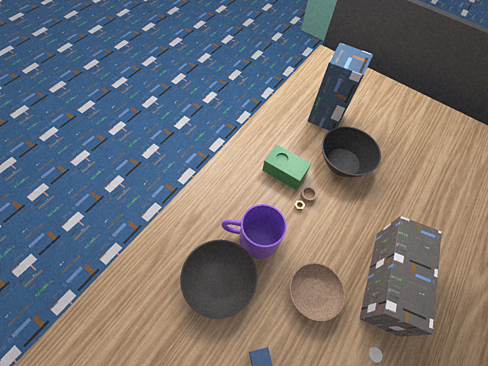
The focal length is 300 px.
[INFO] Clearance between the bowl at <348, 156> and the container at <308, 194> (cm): 5.7 centimetres
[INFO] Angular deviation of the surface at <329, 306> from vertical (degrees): 59°
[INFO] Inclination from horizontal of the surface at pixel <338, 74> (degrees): 90°
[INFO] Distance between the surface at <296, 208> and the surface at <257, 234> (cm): 10.3 centimetres
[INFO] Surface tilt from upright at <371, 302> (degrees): 0°
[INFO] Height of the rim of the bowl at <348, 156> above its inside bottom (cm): 4.9 centimetres
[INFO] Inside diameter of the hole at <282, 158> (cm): 2.7 centimetres
